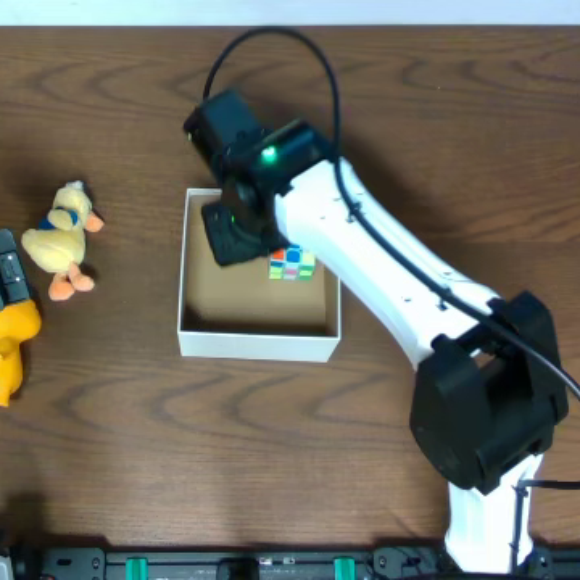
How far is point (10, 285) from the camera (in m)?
0.658
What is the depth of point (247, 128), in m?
0.653
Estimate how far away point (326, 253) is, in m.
0.567
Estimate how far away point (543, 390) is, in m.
0.494
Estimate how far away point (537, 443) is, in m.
0.527
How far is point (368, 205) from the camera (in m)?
0.547
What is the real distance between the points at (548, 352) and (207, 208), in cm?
38.1
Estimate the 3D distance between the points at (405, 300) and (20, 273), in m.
0.338
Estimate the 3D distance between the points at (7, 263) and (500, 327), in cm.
40.7
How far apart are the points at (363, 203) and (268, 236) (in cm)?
17.8
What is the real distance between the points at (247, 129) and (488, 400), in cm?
31.3
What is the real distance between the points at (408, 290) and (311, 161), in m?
0.137
